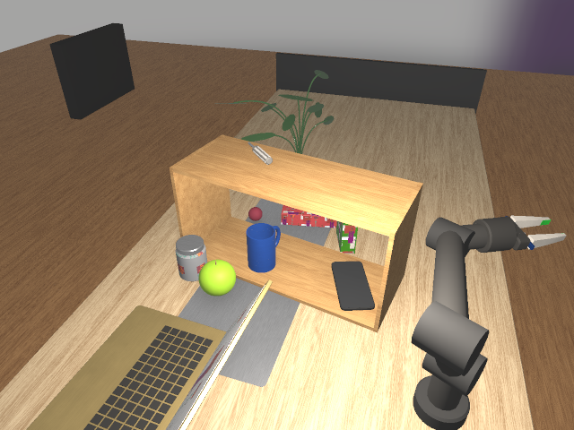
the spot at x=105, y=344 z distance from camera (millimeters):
877
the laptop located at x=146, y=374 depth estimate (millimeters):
821
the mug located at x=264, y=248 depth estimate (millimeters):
1019
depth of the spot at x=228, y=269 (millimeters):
979
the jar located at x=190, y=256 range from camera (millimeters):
1000
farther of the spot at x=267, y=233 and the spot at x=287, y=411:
spot at x=267, y=233
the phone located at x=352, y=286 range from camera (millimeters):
1012
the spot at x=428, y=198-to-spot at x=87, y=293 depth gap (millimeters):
601
